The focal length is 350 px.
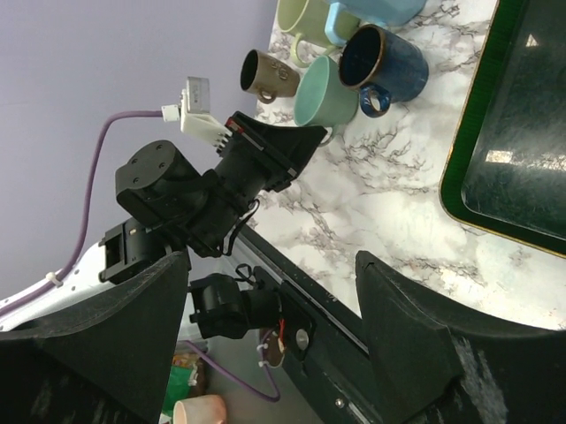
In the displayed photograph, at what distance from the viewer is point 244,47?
0.71 meters

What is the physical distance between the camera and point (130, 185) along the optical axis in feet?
0.99

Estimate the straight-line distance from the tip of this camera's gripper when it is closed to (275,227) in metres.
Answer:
0.47

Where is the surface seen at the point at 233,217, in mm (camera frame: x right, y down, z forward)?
(-56, 4, 375)

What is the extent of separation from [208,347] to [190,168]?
619 mm

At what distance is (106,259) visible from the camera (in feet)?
1.21

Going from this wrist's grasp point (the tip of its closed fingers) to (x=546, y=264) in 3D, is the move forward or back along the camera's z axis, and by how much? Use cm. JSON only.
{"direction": "forward", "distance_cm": 11.6}

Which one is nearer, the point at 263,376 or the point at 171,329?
the point at 171,329

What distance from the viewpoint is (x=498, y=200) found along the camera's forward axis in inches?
11.65

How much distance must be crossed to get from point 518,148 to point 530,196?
0.04m

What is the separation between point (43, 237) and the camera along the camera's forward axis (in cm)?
63.6

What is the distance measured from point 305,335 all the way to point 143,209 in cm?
30.4

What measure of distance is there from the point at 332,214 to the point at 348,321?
0.14 m

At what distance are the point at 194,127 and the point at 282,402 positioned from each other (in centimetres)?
43.8

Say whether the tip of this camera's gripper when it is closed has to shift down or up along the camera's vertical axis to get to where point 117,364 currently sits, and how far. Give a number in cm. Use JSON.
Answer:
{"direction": "down", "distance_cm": 1.7}

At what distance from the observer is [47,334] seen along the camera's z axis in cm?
6.5

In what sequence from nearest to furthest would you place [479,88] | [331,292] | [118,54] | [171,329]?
[171,329], [479,88], [331,292], [118,54]

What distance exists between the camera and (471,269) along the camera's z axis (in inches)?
12.35

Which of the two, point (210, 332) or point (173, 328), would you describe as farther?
point (210, 332)

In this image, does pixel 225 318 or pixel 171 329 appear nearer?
pixel 171 329

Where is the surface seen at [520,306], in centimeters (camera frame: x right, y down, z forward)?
(19.0, 7.5, 27.8)

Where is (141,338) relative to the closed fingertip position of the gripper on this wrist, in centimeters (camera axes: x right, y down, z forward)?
(-3.5, 1.6, -5.1)

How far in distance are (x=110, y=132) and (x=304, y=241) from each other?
16.37 inches

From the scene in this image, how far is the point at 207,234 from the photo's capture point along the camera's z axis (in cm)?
36.1

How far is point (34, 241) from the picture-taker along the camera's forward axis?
0.63m

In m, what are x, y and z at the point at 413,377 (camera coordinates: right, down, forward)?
(0.030, 0.038, 0.081)

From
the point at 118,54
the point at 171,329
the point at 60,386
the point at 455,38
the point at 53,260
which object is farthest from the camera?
the point at 53,260
